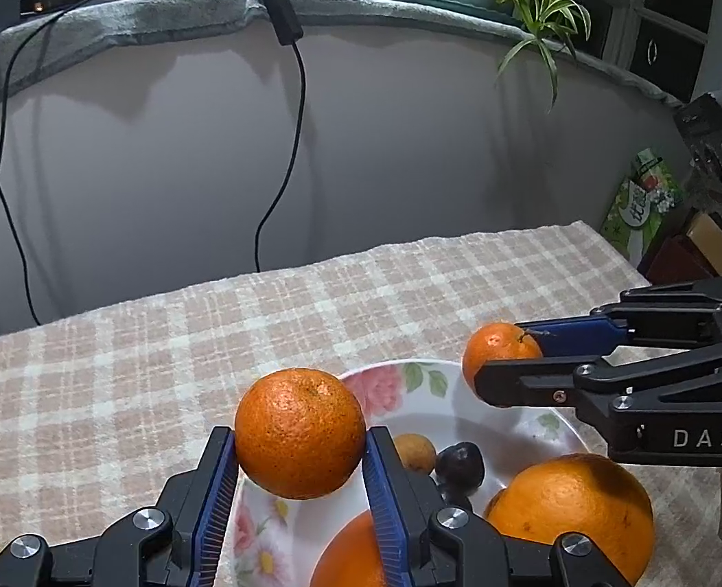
Where along the depth axis is the spot at (550, 363), counting from the camera in centimeters? Leave out the unit.

14.4

Which sits closer to the camera, the spot at (379, 322) or the spot at (385, 84), in this frame?

spot at (379, 322)

So which is further, the spot at (472, 121) or the spot at (327, 136)?

spot at (472, 121)

Please give distance of the spot at (327, 136) from the spot at (472, 121). [centimeters] Leave out the unit.

19.1

Along the viewing direction, how far away is the spot at (545, 295) in centimeters? Leave out the unit.

33.2

How far away from the viewer does the spot at (511, 496) sit in centimeters? Leave out the unit.

13.7

